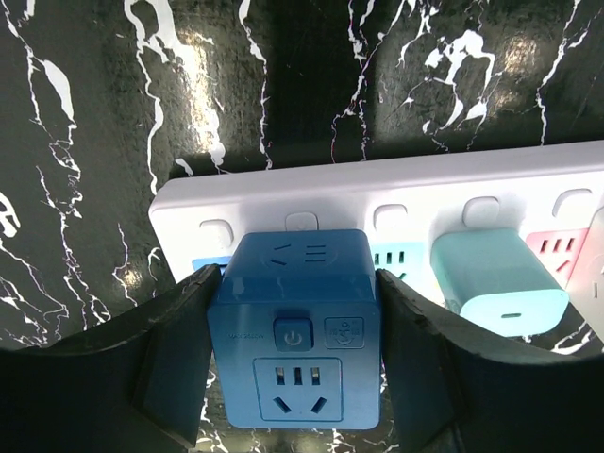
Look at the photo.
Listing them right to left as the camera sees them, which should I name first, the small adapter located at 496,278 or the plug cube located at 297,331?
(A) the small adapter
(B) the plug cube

A

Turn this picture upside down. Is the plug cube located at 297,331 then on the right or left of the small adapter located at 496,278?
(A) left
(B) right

B

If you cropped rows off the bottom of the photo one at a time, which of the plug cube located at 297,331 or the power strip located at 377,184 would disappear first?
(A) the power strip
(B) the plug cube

B

